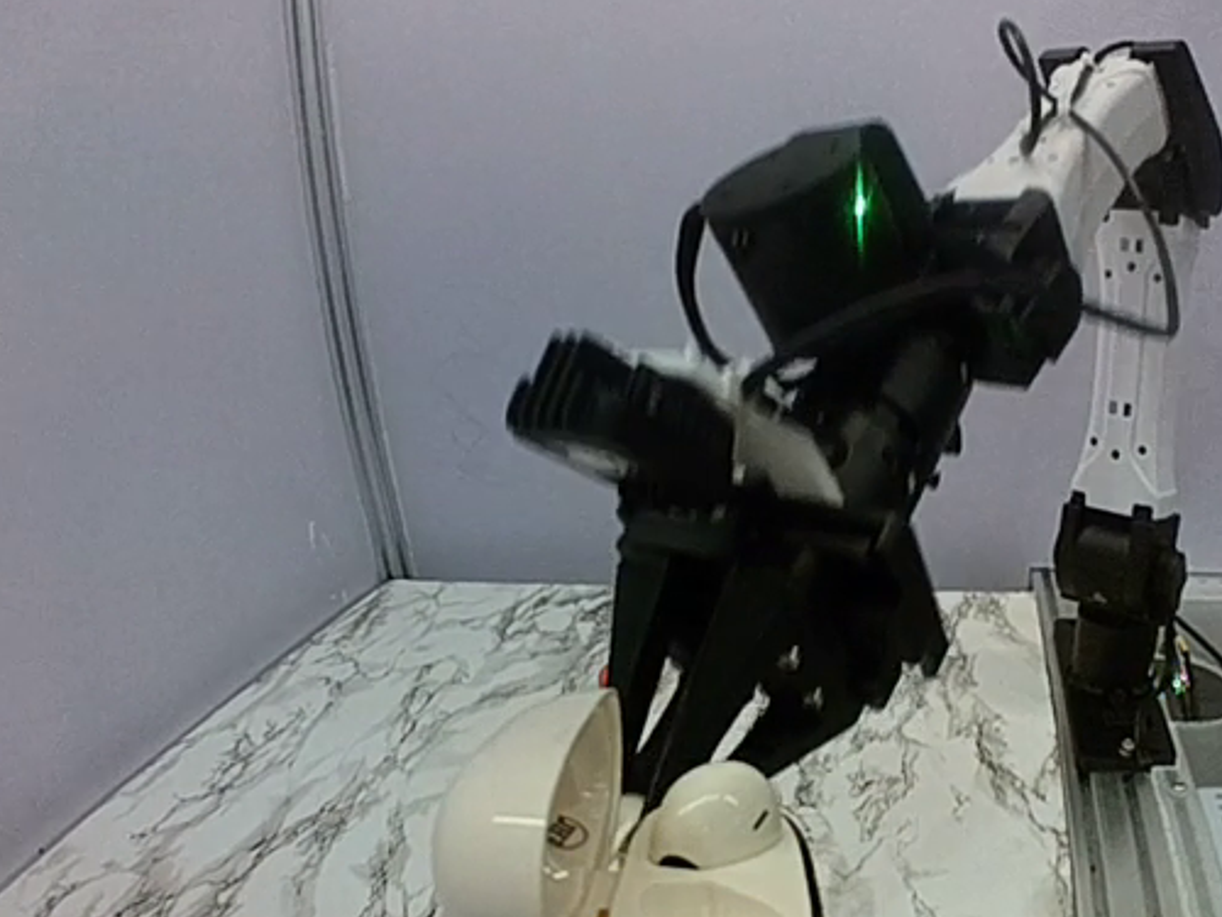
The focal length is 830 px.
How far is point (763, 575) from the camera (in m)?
0.223
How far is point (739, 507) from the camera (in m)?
0.221
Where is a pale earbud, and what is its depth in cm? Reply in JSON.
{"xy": [717, 817], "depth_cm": 9.3}
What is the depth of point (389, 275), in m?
0.832
